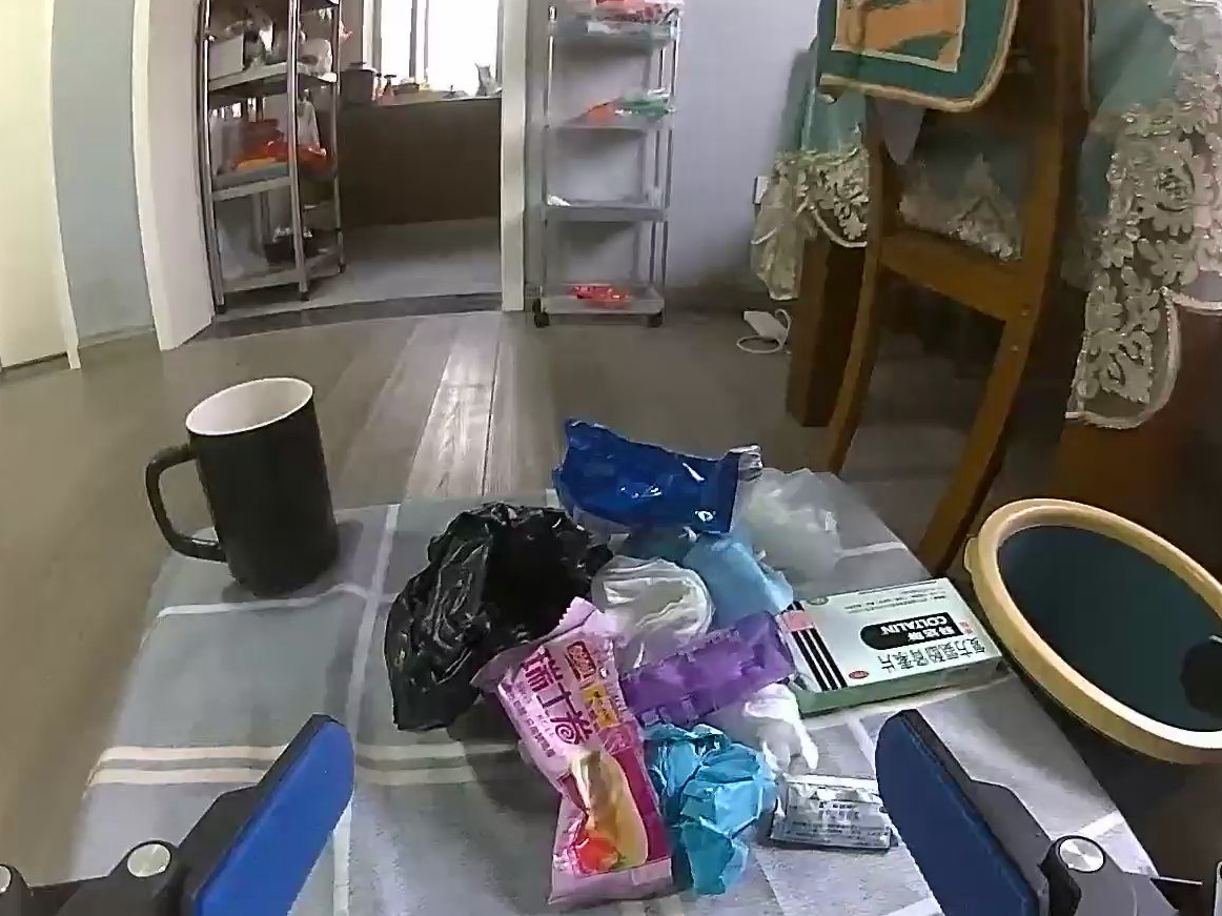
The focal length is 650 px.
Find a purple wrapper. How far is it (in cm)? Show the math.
Pixel: (709, 672)
Edge pixels: (694, 641), (722, 710)
Apparent size = √((722 - 694)² + (710 - 641)²) = 74 px
Actual size ≈ 3.3 cm
Depth = focal length × actual size / apparent size = 650 × 3.3 / 74 = 29.0 cm
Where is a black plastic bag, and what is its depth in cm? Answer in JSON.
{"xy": [475, 615], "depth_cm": 24.2}
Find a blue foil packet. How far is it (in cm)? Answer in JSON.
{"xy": [640, 479], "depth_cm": 27.0}
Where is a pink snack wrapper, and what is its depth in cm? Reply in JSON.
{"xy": [592, 760], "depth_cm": 24.2}
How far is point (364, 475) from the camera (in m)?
0.958
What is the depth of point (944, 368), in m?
1.562
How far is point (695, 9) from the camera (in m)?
1.292
